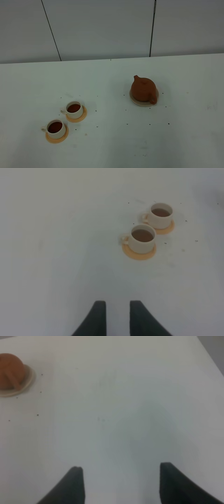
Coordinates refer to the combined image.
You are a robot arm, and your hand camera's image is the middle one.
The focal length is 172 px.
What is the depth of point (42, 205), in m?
0.426
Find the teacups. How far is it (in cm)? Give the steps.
Position in the image: (142, 238)
Edges: (132, 249), (148, 225)
Size in pixels = √((148 − 132)² + (249 − 225)²) = 29 px
Real size ≈ 5.4 cm
Distance from the camera = focal length × real size ÷ size in pixels = 172 × 5.4 ÷ 29 = 32.0 cm
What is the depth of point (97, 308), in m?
0.101
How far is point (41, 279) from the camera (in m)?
0.315
